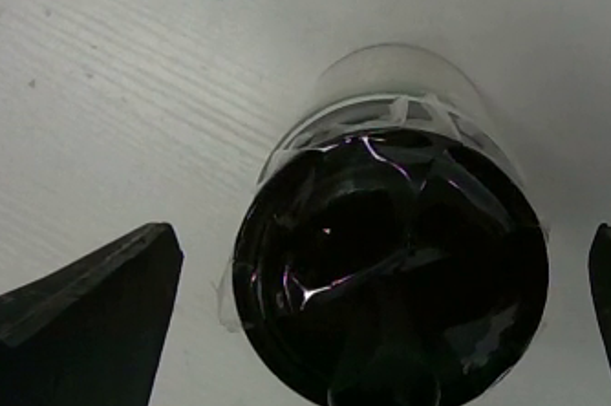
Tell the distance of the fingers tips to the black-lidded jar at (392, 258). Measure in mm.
roughly 21 mm
